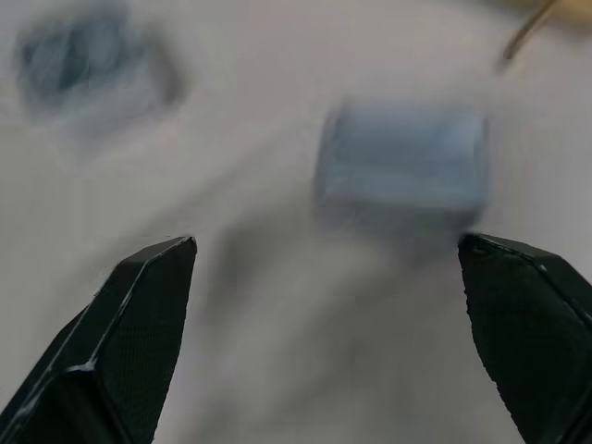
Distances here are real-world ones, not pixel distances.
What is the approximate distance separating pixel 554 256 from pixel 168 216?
0.11m

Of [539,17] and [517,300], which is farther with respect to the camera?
[539,17]

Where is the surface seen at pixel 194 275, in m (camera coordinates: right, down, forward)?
(-0.031, 0.017, 0.116)

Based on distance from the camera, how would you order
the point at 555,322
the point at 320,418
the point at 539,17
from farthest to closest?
the point at 539,17, the point at 320,418, the point at 555,322

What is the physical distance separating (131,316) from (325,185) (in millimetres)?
75

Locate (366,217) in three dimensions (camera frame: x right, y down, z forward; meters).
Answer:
(0.023, -0.001, 0.116)

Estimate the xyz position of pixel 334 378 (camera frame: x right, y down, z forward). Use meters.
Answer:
(0.012, 0.044, 0.101)

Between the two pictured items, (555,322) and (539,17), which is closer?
(555,322)

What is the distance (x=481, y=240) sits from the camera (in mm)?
88

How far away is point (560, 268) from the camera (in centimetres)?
6.9

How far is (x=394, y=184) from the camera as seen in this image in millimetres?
115

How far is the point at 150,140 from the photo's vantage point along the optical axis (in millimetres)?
138

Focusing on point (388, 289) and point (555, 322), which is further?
point (388, 289)

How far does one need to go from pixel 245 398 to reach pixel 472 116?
0.11m

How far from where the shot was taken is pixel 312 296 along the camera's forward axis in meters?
0.11

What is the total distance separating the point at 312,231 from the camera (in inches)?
4.69

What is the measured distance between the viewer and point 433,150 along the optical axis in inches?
4.60

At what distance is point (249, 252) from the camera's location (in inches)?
4.69

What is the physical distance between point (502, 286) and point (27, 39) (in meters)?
0.20

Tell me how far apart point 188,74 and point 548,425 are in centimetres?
15.3

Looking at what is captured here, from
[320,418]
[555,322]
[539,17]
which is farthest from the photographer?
[539,17]

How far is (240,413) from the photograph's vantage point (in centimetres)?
9.8
